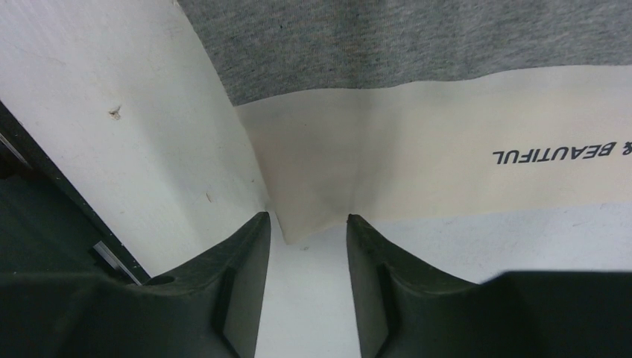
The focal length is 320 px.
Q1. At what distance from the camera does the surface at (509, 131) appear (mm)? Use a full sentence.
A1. From the lens, the surface at (509, 131) is about 128 millimeters away.

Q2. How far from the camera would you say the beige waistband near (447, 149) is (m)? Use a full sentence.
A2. Relative to the camera, the beige waistband near (447, 149) sits at a depth of 0.133 meters.

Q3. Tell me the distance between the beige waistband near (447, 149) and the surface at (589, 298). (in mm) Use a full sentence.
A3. The beige waistband near (447, 149) and the surface at (589, 298) sit about 107 millimeters from each other.

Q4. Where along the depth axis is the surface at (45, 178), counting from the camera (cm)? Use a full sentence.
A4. The surface at (45, 178) appears at a camera distance of 14.0 centimeters.

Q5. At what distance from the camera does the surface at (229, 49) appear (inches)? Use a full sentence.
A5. The distance from the camera to the surface at (229, 49) is 4.1 inches.

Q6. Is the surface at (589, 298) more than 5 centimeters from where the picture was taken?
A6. No

